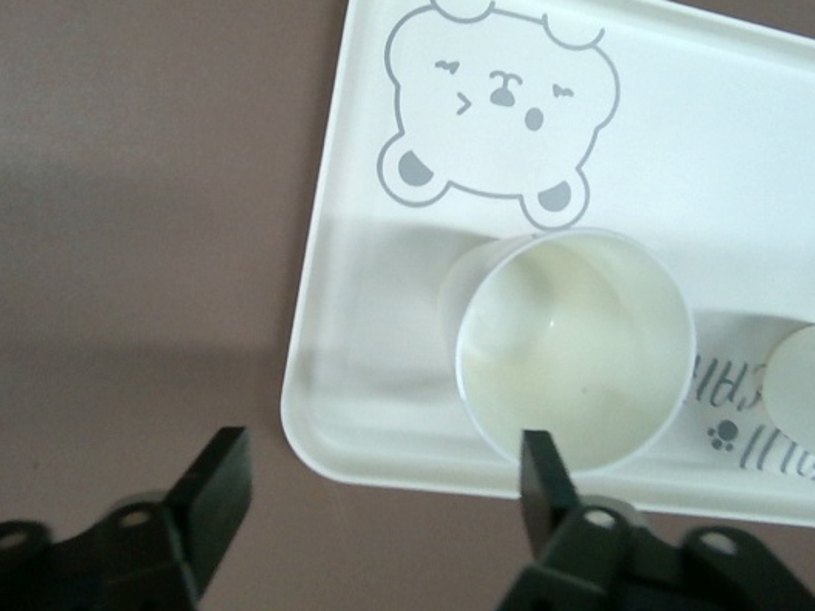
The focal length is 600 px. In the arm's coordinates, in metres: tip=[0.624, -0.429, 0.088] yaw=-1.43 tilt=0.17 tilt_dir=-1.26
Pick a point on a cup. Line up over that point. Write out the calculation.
Cup: pixel (568, 329)
Spot straight below the gripper: (362, 382)
Gap right in the picture ~ 0.090 m
Gap up in the picture ~ 0.018 m
Picture right, in the arm's axes = (cos(yaw), sin(yaw)) = (cos(-1.43), sin(-1.43)) = (0.140, -0.990)
Picture up, in the arm's axes = (-sin(yaw), cos(yaw)) = (0.990, 0.140)
Move = gap right * picture right + gap up * picture up = 0.090 * (0.140, -0.990) + 0.018 * (0.990, 0.140) = (0.030, -0.087) m
New position = tip + move = (0.624, -0.429) + (0.030, -0.087) = (0.654, -0.516) m
Distance to move = sqrt(0.030**2 + (-0.087)**2) = 0.092 m
Lined up before moving (within 0.02 m)? 0.092 >= 0.02, so no
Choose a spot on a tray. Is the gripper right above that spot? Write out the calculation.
Tray: pixel (514, 97)
Spot straight below the gripper: (362, 382)
Gap right in the picture ~ 0.066 m
Gap up in the picture ~ 0.119 m
Picture right, in the arm's axes = (cos(yaw), sin(yaw)) = (cos(-1.43), sin(-1.43)) = (0.140, -0.990)
Picture up, in the arm's axes = (-sin(yaw), cos(yaw)) = (0.990, 0.140)
Move = gap right * picture right + gap up * picture up = 0.066 * (0.140, -0.990) + 0.119 * (0.990, 0.140) = (0.127, -0.049) m
New position = tip + move = (0.624, -0.429) + (0.127, -0.049) = (0.751, -0.478) m
Distance to move = sqrt(0.127**2 + (-0.049)**2) = 0.136 m
Lined up (within 0.02 m)? 0.136 >= 0.02, so no
